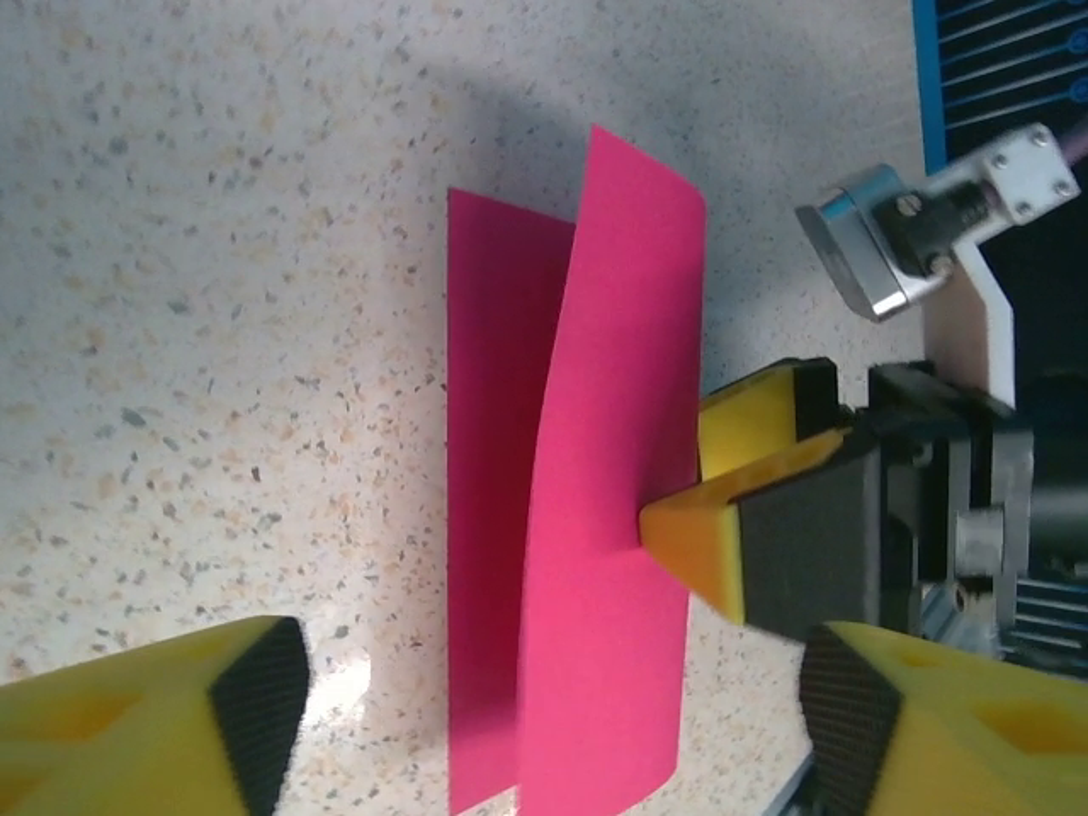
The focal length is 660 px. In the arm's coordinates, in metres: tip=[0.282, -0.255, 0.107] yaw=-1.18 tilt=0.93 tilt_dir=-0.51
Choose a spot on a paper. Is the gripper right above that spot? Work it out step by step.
Paper: at (572, 395)
Going straight down, the gripper lands at: (269, 560)
Gap right in the picture ~ 0.067 m
Gap up in the picture ~ 0.043 m
Picture right, in the arm's axes = (cos(yaw), sin(yaw)) = (cos(-1.18), sin(-1.18)) = (0.381, -0.925)
Picture up, in the arm's axes = (-sin(yaw), cos(yaw)) = (0.925, 0.381)
Move = gap right * picture right + gap up * picture up = 0.067 * (0.381, -0.925) + 0.043 * (0.925, 0.381) = (0.065, -0.046) m
Target = tip + move = (0.282, -0.255) + (0.065, -0.046) = (0.347, -0.301) m
Length of the move = sqrt(0.065**2 + (-0.046)**2) = 0.080 m
Lined up (within 0.02 m)? 0.080 >= 0.02, so no
